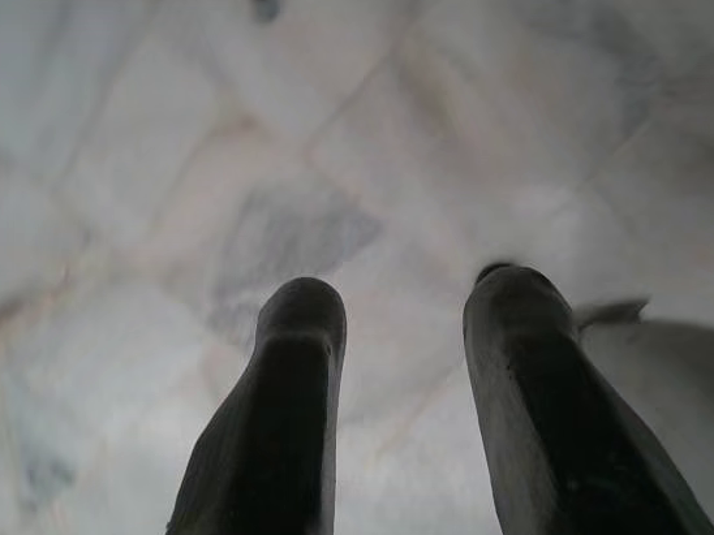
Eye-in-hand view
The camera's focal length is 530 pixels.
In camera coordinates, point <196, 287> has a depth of 63.1 cm.
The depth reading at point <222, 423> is 6.6 cm.
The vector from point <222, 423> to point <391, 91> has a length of 56.1 cm.
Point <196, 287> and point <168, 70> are 25.2 cm apart.
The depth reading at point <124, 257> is 64.5 cm.
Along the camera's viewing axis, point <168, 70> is 62.3 cm out.
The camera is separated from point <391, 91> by 58.3 cm.
